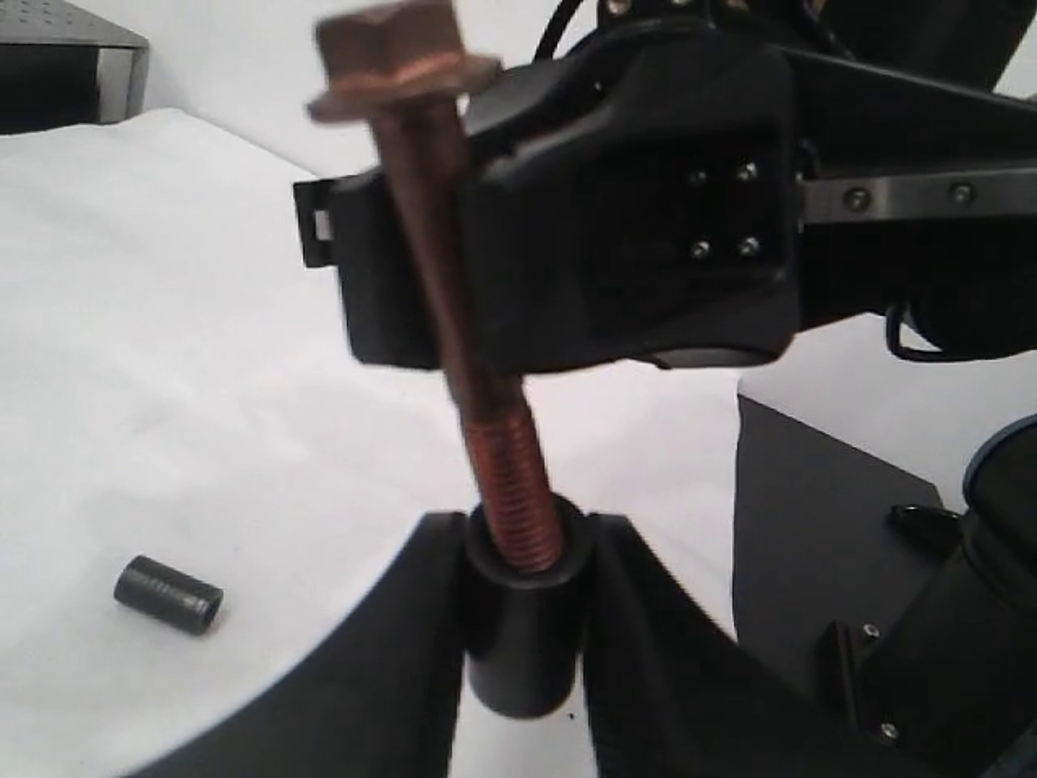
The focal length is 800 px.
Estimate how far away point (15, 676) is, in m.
0.26
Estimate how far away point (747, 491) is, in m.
0.53
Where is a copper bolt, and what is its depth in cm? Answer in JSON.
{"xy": [435, 276], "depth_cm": 8.9}
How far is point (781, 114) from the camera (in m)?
0.11
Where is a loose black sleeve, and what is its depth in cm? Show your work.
Location: (167, 595)
Edge pixels: (121, 575), (216, 616)
Apparent size = √((216 − 121)² + (616 − 575)²) = 103 px
Actual size ≈ 3.6 cm
Distance = focal length × actual size ÷ apparent size = 800 × 3.6 ÷ 103 = 28.0 cm
